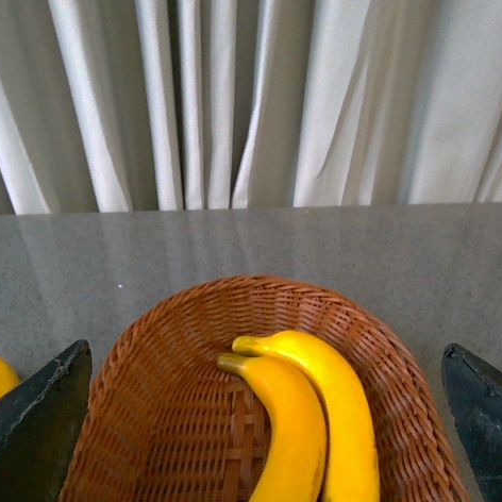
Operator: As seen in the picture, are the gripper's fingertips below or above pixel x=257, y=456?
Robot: above
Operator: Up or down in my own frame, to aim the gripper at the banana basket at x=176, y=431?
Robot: down
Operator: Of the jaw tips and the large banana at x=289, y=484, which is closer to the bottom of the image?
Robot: the large banana at x=289, y=484
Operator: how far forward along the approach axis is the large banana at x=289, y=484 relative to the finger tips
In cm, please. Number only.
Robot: 7.2
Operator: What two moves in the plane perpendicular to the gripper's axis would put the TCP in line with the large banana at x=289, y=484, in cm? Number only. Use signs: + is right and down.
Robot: [+2.6, +16.7]
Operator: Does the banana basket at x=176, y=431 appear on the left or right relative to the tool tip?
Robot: left
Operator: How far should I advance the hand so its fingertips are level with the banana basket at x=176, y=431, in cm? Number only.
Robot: 14.4
